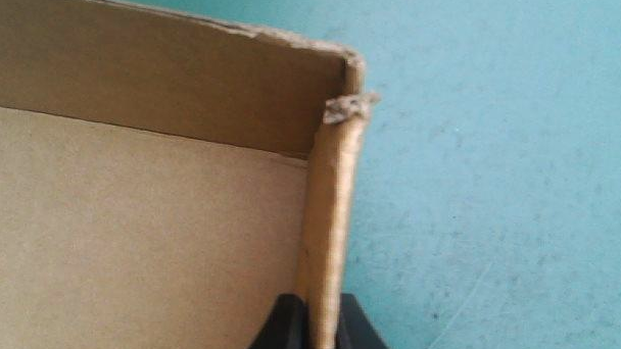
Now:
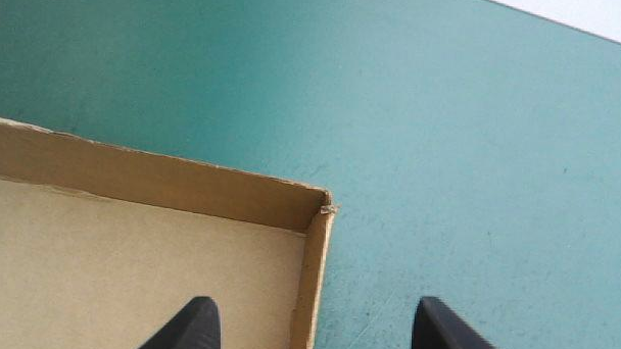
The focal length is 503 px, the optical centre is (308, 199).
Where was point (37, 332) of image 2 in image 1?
out of view
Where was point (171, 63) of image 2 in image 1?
out of view
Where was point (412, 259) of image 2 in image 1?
[525, 206]
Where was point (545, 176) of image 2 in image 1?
out of view
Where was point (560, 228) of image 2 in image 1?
out of view
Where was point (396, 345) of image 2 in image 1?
out of view
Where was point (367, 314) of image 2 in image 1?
[433, 316]
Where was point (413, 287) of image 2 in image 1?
[526, 261]
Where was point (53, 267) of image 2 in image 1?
out of view
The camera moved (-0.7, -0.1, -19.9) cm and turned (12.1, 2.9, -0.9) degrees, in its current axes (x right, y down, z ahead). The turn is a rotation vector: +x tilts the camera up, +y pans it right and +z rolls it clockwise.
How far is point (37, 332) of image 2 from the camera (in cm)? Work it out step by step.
In image 1: out of view, so can't triangulate
Depth ≈ 36.6 cm
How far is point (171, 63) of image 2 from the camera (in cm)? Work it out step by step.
In image 1: out of view, so can't triangulate
Depth ≈ 43.1 cm
